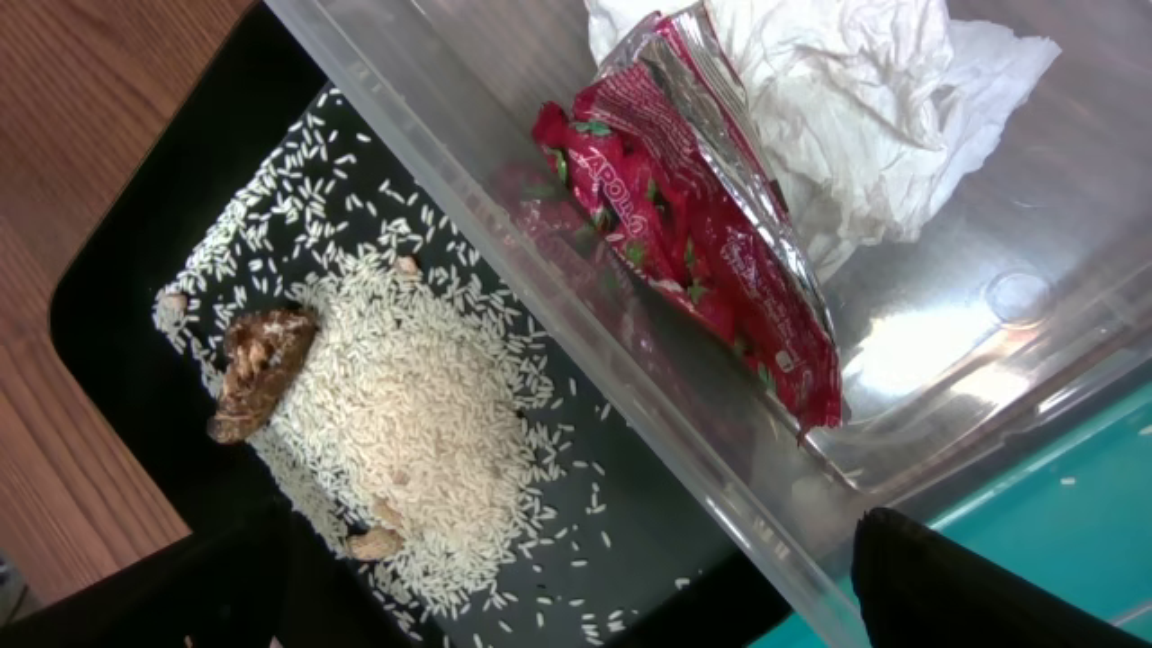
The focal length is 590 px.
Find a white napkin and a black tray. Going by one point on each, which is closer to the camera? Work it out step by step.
White napkin: pixel (886, 83), depth ≈ 15.9 cm
Black tray: pixel (261, 81), depth ≈ 22.3 cm
Comparison: 15.9 < 22.3
Closer: white napkin
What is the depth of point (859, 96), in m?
0.162
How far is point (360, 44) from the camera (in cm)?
14.0
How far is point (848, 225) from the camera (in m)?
0.170
